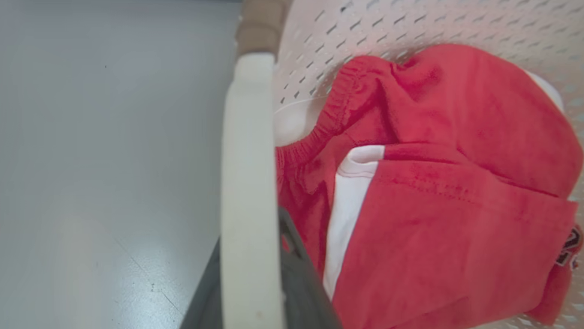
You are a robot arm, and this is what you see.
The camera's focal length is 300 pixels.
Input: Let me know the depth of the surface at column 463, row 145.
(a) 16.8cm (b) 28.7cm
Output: a
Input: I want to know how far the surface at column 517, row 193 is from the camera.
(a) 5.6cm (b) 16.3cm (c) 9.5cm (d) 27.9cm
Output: b
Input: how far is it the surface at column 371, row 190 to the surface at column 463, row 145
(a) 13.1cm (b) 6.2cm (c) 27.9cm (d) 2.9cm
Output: b
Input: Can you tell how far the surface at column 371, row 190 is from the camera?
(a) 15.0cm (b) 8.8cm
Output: a
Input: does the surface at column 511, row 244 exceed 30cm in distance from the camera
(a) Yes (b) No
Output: b
